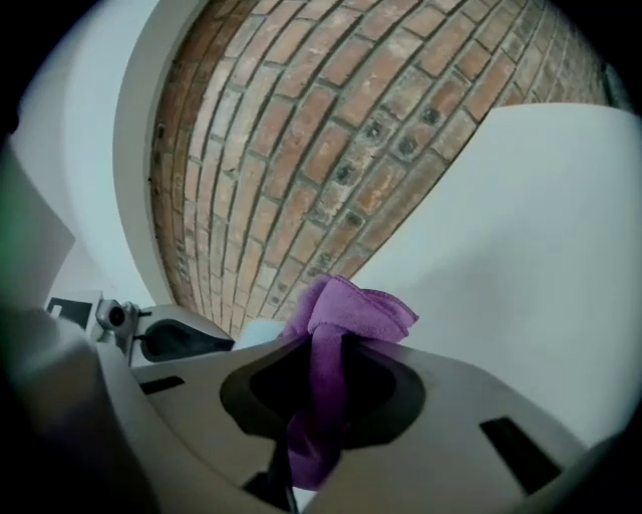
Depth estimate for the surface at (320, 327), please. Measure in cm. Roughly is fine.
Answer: Somewhere near 10 cm.
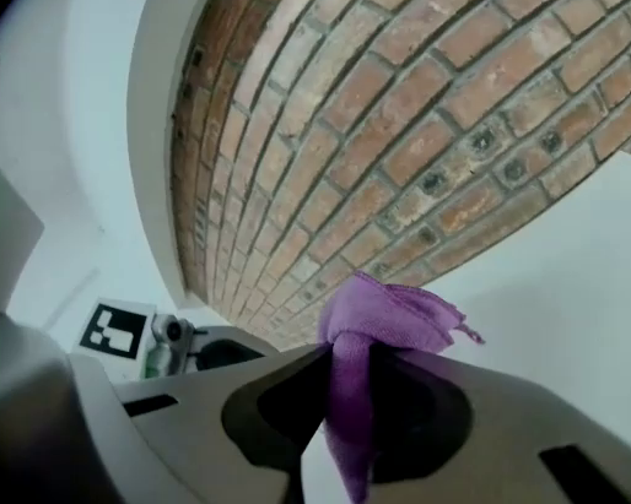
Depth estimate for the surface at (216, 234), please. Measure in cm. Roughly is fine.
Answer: Somewhere near 58 cm.
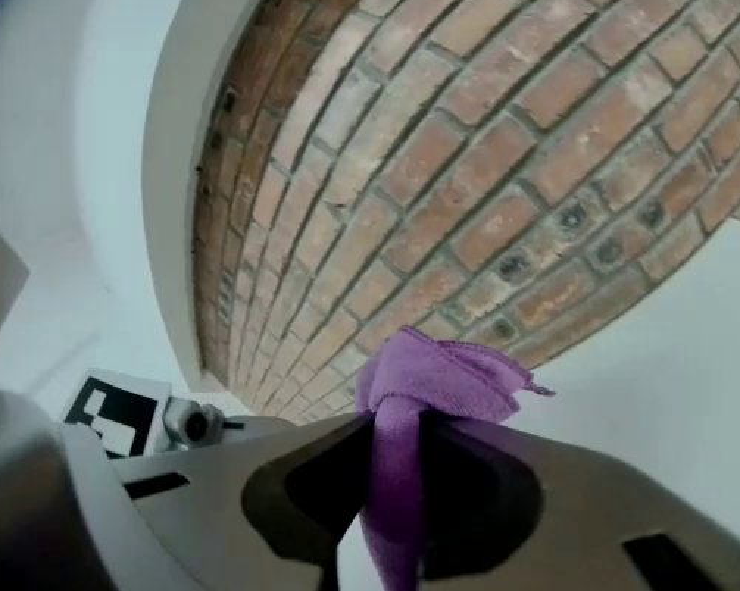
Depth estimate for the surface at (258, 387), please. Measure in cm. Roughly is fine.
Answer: Somewhere near 80 cm.
